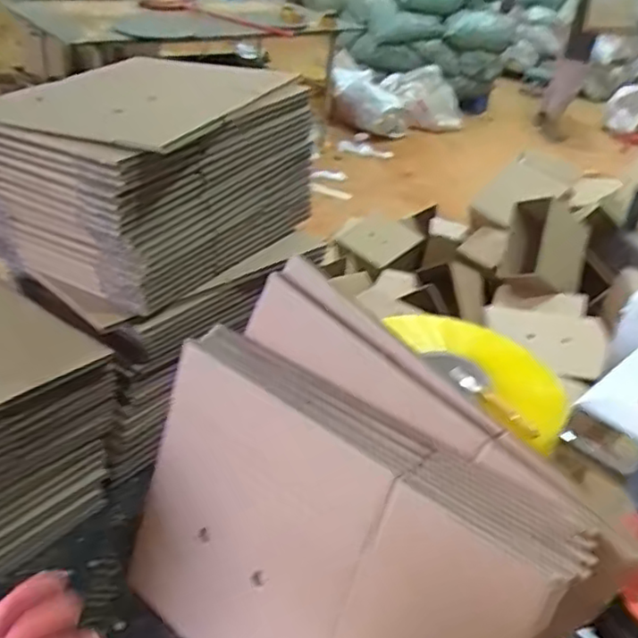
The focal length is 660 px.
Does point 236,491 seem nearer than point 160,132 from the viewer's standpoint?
Yes

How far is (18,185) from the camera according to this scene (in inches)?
36.20

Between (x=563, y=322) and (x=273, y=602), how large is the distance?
3.725 ft

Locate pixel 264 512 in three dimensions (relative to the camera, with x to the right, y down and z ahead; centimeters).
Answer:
(-5.3, 19.0, 64.4)

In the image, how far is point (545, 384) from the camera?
32.88 inches

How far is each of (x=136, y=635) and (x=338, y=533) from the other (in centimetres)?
31.5

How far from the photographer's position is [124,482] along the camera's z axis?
0.915 metres

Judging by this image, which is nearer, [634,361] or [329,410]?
[329,410]

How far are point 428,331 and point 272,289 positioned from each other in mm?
240

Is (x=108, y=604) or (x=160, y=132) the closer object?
(x=108, y=604)

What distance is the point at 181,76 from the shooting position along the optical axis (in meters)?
1.000

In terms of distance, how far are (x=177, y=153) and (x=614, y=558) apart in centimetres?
64.5

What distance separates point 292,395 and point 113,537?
401mm

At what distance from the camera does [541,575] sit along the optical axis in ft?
1.579

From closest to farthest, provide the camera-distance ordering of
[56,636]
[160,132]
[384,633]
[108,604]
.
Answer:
[56,636] < [384,633] < [108,604] < [160,132]

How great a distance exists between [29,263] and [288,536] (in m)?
0.609

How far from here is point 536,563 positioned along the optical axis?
1.598ft

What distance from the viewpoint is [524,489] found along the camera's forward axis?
54.0 cm

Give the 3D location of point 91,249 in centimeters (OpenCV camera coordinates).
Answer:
(-30.6, -9.3, 87.8)

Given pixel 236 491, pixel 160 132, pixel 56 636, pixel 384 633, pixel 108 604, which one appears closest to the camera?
pixel 56 636

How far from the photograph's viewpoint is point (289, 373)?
0.661 meters

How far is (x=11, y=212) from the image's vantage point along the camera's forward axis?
0.953m

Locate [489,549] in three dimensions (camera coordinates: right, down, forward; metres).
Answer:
(0.128, 0.174, 0.501)
